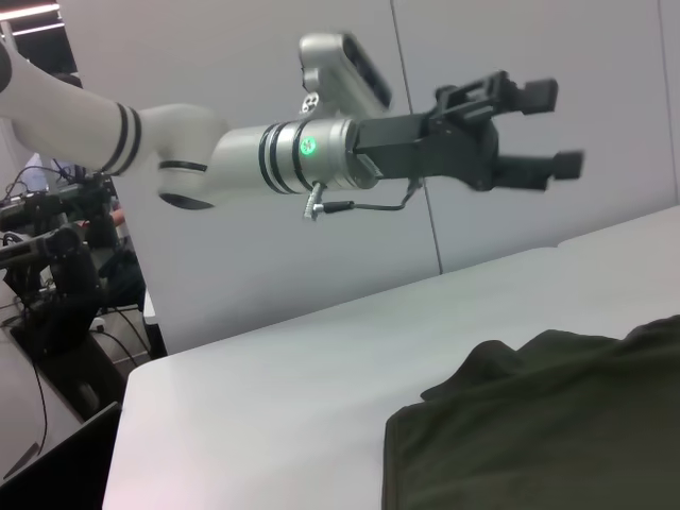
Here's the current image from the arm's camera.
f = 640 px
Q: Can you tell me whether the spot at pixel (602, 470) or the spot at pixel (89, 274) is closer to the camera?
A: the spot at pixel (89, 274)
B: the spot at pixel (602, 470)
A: B
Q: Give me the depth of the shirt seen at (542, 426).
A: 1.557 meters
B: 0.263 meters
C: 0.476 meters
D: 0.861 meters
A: C
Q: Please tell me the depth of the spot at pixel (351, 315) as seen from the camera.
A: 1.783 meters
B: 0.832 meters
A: B
